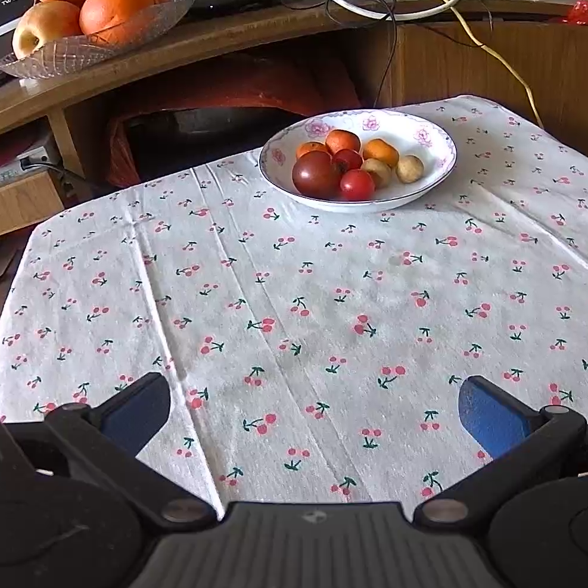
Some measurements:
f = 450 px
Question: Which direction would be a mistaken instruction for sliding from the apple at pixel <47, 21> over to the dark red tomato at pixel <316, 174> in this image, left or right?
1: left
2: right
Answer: 1

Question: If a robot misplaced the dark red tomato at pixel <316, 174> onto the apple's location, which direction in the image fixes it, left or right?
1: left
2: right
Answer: 2

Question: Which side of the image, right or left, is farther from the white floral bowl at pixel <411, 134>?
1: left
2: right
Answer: 1

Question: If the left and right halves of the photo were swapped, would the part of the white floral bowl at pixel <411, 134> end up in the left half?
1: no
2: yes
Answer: 2

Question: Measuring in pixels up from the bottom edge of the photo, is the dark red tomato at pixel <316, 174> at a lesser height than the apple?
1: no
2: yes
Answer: 2

